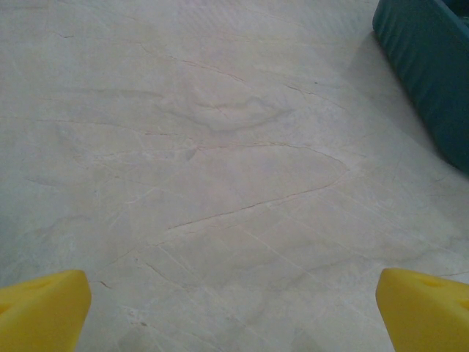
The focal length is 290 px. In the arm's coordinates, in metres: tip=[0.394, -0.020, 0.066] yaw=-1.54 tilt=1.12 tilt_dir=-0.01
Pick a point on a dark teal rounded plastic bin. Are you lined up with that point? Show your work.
Dark teal rounded plastic bin: at (422, 34)
Going straight down, the gripper lands at: (224, 319)
Offset right in the image ≈ 0.136 m
Offset up in the image ≈ 0.172 m
Image right, in the arm's axes = (cos(yaw), sin(yaw)) = (cos(-1.54), sin(-1.54)) = (0.031, -1.000)
Image up, in the arm's axes = (-sin(yaw), cos(yaw)) = (1.000, 0.031)
Move = offset right × image right + offset up × image up = 0.136 × (0.031, -1.000) + 0.172 × (1.000, 0.031) = (0.176, -0.131) m
Goal = tip + move = (0.394, -0.020) + (0.176, -0.131) = (0.570, -0.151) m
Length of the move = √(0.176² + (-0.131)²) = 0.219 m
Lined up (within 0.02 m)? 0.219 ≥ 0.02, so no
